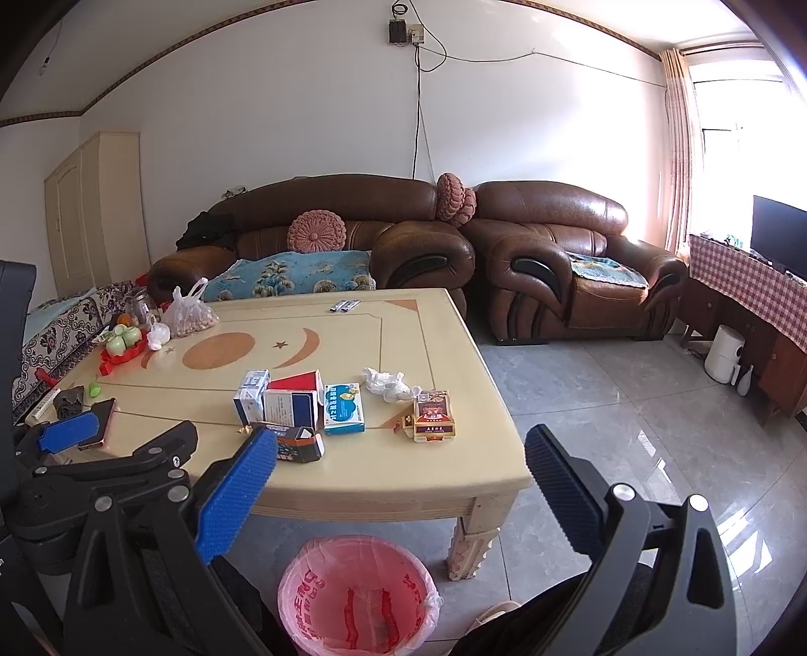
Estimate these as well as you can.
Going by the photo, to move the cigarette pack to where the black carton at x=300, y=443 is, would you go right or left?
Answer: left
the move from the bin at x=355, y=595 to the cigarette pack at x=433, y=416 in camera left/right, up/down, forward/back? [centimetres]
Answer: 15.4 centimetres to the right, 48.6 centimetres up, 8.7 centimetres back
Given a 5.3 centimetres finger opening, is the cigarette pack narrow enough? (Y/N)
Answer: N
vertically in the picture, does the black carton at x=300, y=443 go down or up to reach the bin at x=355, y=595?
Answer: down
